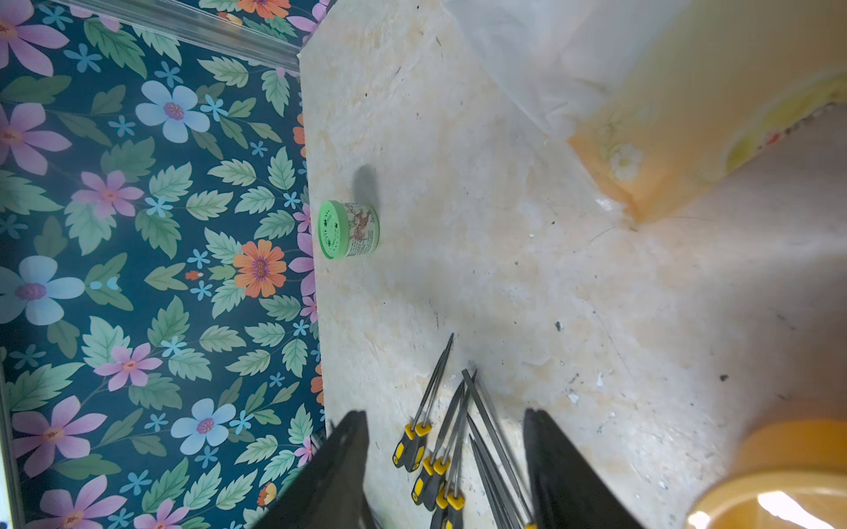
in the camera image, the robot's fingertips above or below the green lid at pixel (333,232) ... Below.
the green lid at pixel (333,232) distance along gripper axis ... 0.27 metres.
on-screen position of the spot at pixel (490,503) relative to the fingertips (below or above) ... Below.
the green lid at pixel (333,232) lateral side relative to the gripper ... Left.
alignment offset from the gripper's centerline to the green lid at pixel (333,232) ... Left by 0.13 metres, then down by 0.05 metres.
